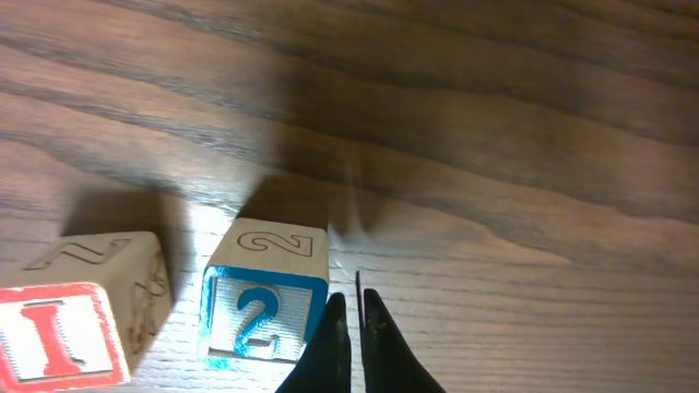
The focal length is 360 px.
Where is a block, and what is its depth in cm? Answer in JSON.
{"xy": [265, 273], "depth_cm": 8.6}
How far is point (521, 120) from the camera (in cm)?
10.8
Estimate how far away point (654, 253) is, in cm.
12.6
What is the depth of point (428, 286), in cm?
12.2
